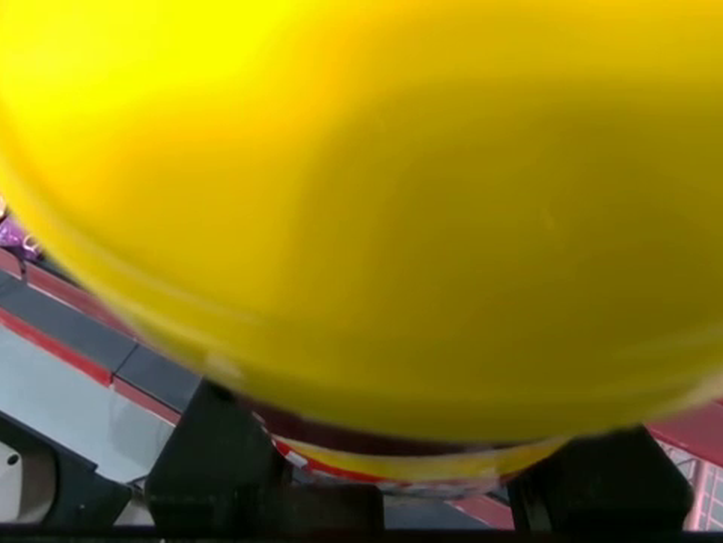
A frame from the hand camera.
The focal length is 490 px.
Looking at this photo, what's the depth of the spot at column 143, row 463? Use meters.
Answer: 1.096 m
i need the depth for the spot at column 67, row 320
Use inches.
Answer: 45.5 in
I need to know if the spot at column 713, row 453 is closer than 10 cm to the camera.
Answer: no
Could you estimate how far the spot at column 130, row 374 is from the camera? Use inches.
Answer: 43.8 in
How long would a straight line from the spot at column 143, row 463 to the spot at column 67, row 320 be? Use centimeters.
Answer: 38.4 cm
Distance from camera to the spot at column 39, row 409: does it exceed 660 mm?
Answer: yes
